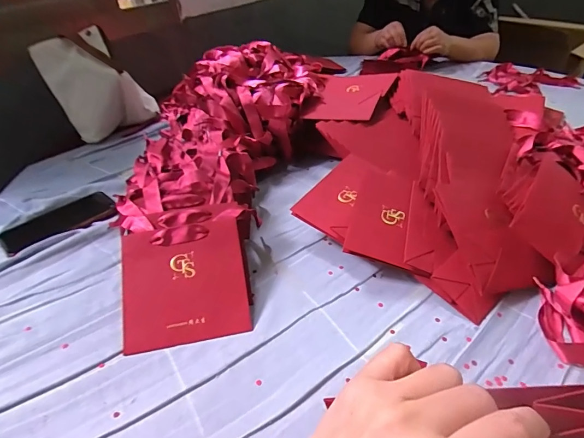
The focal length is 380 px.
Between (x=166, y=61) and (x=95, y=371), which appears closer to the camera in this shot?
(x=95, y=371)

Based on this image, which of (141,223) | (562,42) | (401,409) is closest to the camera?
(401,409)

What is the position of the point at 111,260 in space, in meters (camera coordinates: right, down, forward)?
(-0.253, 0.058, 0.529)

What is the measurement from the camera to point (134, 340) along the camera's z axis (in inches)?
16.23

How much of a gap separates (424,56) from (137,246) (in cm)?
99.2

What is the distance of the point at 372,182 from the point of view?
52.8cm

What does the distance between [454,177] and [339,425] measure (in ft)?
1.324

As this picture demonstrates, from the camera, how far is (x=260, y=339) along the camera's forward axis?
1.351 ft

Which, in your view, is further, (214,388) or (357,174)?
(357,174)

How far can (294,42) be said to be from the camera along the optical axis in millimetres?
1666

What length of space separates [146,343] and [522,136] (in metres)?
0.606

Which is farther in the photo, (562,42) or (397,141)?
(562,42)

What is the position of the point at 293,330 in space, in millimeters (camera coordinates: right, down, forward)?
(1, 123, 419)

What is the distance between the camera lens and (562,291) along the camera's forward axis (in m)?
0.385

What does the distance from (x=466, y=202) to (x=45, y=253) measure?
0.573 m

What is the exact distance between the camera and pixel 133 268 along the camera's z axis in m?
0.445

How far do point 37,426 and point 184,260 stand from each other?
203mm

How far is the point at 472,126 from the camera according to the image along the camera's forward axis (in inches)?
22.22

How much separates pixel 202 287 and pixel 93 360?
5.29 inches

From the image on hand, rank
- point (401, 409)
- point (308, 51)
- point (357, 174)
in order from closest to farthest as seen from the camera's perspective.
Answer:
point (401, 409) → point (357, 174) → point (308, 51)

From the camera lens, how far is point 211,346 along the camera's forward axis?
410mm

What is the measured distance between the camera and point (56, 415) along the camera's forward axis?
0.359 metres

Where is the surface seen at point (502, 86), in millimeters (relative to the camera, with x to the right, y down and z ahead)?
(527, -331, 947)
